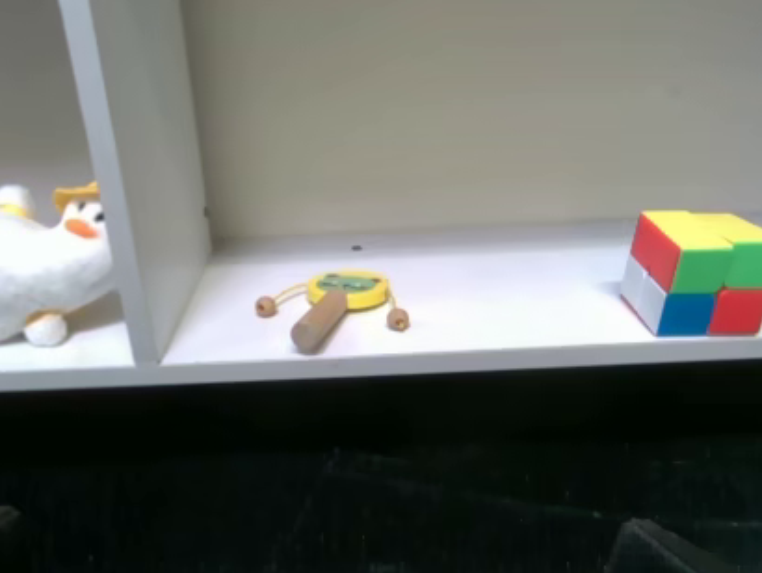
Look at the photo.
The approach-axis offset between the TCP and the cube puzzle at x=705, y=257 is 0.200 metres.
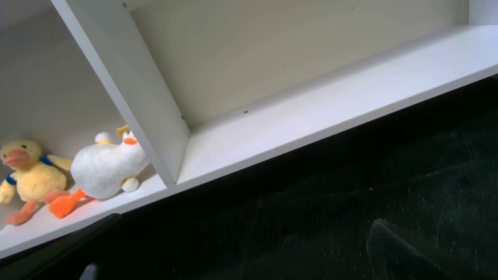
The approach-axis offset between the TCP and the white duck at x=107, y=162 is 0.209 metres.
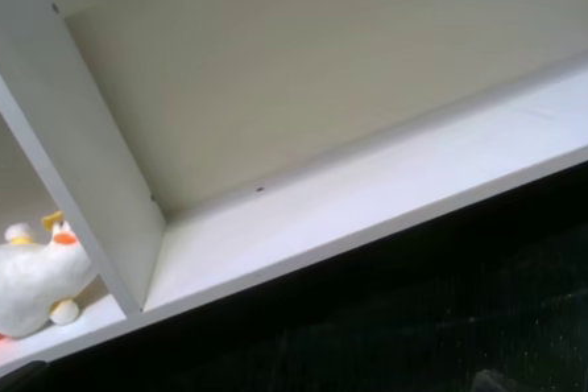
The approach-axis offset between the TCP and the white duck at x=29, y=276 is 0.209 metres.
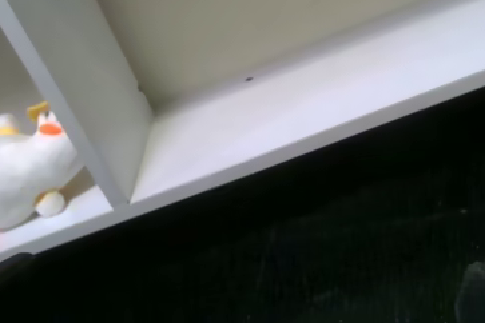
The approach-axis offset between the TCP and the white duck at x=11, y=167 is 0.208 metres.
